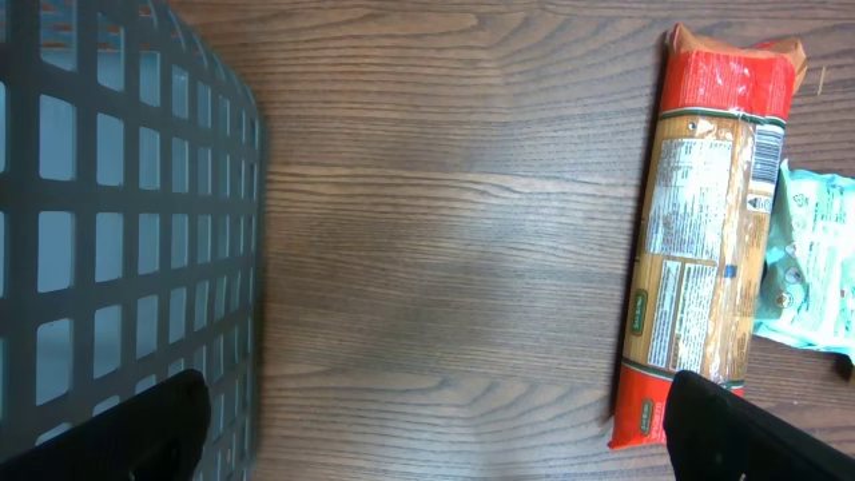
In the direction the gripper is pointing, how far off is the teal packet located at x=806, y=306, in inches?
~6.8 in

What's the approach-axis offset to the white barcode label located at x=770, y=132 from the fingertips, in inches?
~8.7 in

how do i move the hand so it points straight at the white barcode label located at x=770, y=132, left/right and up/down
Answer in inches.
9.0 in to the right and 0.4 in up

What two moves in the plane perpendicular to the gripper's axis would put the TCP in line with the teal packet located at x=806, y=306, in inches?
10.1 in to the right and 3.8 in down

